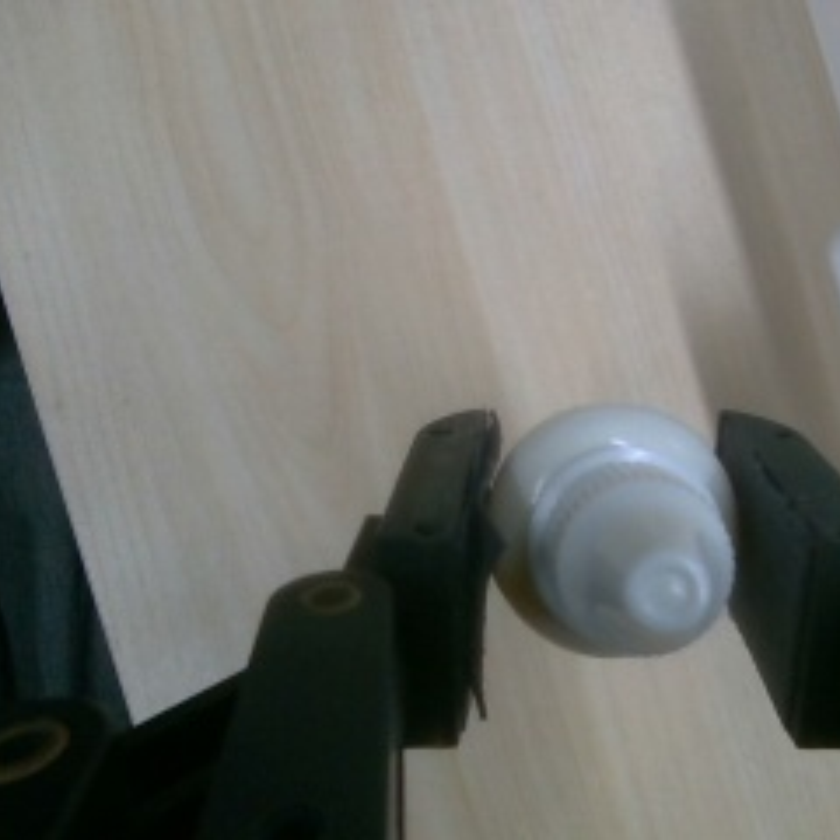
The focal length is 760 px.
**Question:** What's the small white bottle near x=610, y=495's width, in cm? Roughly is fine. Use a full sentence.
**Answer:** The small white bottle near x=610, y=495 measures 3 centimeters across.

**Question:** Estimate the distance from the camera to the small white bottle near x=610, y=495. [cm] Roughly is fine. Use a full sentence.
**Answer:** The scene depth at the small white bottle near x=610, y=495 is 8 centimeters.

